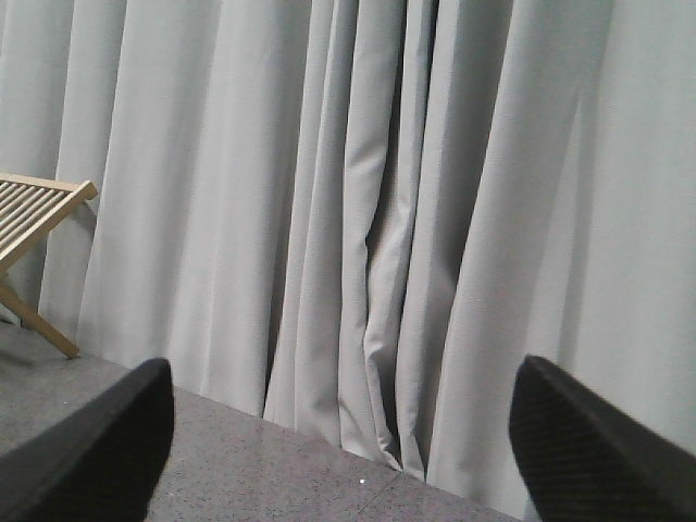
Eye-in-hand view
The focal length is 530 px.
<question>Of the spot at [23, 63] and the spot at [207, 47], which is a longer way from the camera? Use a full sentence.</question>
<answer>Checking the spot at [23, 63] against the spot at [207, 47], the farther from the camera turns out to be the spot at [23, 63].</answer>
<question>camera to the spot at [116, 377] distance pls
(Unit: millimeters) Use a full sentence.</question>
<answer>The spot at [116, 377] lies at roughly 782 mm from the camera.</answer>
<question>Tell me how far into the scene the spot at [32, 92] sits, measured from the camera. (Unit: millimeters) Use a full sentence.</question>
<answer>Looking through the camera, the spot at [32, 92] is about 928 mm away.</answer>
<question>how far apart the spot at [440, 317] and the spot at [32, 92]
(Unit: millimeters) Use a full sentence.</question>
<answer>distance from the spot at [440, 317] to the spot at [32, 92] is roughly 811 mm</answer>
